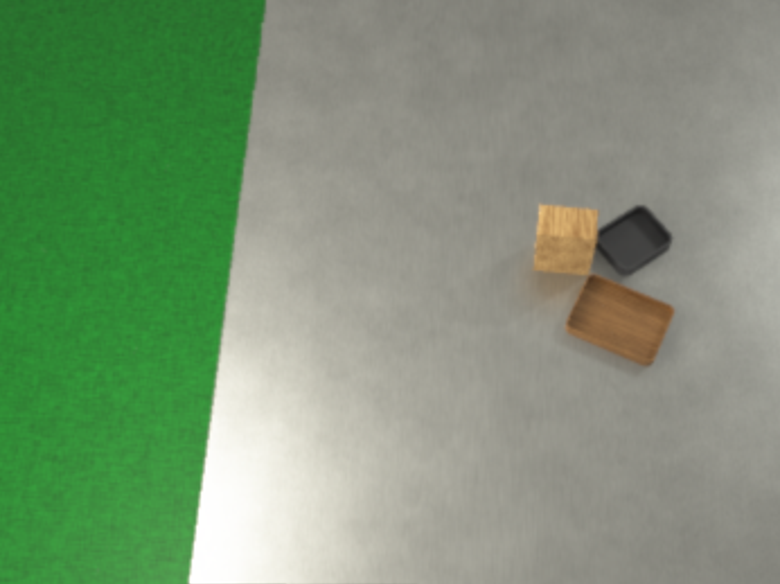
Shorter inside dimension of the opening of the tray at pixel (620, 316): 7.0 centimetres
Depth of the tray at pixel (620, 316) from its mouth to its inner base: 1.2 centimetres
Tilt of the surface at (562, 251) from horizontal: 90°
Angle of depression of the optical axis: 63°
